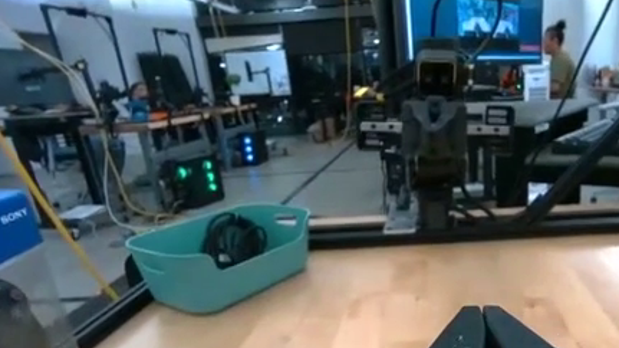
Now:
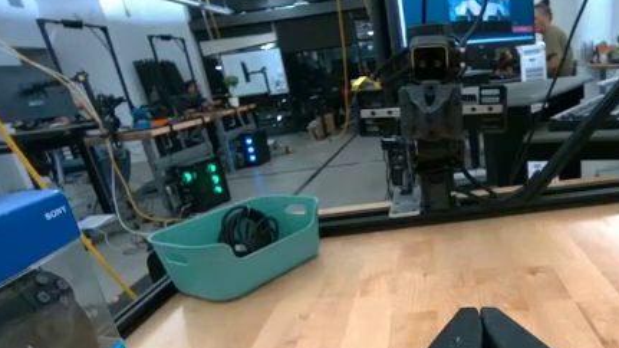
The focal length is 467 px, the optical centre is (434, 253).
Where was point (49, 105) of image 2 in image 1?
[46, 91]
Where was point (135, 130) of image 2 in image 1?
[132, 122]
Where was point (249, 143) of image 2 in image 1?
[247, 142]
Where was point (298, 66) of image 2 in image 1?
[301, 69]
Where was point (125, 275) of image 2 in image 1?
[106, 271]
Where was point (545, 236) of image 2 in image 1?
[544, 265]
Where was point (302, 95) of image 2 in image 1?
[304, 98]
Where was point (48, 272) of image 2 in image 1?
[1, 280]
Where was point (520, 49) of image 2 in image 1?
[525, 68]
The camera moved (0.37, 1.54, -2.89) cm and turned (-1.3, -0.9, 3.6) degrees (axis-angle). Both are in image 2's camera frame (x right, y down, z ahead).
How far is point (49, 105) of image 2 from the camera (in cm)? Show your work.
Same point in image 1: (46, 91)
Lens distortion: too large to triangulate
Depth ≈ 361.0 cm
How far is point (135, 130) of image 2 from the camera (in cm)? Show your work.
Same point in image 1: (132, 122)
Lens distortion: small
Without the rotation = (132, 122) rotated by (1.3, 0.9, -3.6) degrees = (133, 131)
Parallax in x = 133 - 135 = -2 px, too small to triangulate
Depth ≈ 373.9 cm
